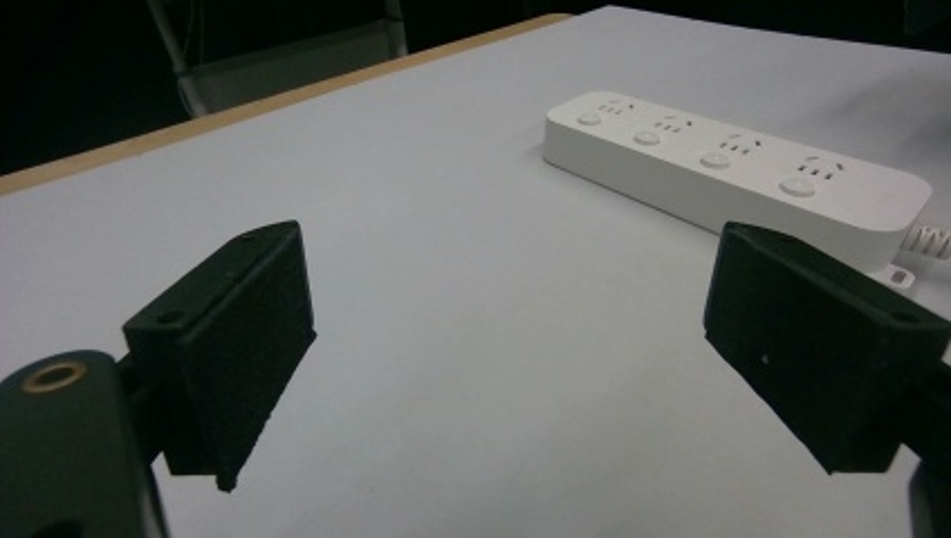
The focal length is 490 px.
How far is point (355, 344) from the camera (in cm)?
22.3
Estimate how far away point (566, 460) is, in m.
0.17
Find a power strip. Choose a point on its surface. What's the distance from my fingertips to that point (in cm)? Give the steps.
Where the fingertips would meet: at (497, 248), depth ≈ 10.8 cm
Power strip: at (705, 169), depth ≈ 26.2 cm
Ahead = object depth − fingertip depth = 26.2 − 10.8 = 15.4 cm
Right of the fingertips ≈ 11.9 cm
Down from the fingertips ≈ -5.0 cm
Straight-line distance = √(ahead² + right² + down²) = √(15.4² + 11.9² + (-5.0)²) = 20.1 cm
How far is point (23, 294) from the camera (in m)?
0.27
